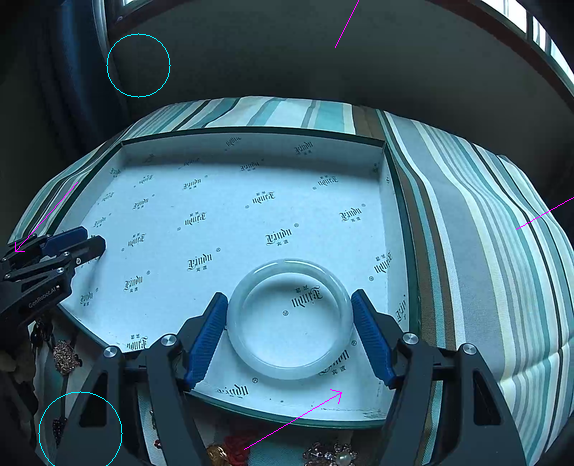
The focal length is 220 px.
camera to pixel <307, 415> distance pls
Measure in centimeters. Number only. 8.7
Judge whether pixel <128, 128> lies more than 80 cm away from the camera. No.
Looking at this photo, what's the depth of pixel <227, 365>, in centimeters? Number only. 10.6
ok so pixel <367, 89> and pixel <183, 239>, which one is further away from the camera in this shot pixel <367, 89>
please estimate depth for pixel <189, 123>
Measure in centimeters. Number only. 33.1
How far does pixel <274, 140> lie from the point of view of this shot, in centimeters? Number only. 19.7
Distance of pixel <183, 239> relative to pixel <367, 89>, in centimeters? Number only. 62.4
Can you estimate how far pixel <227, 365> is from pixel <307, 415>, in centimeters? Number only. 5.3
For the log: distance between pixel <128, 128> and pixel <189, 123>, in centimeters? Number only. 23.7
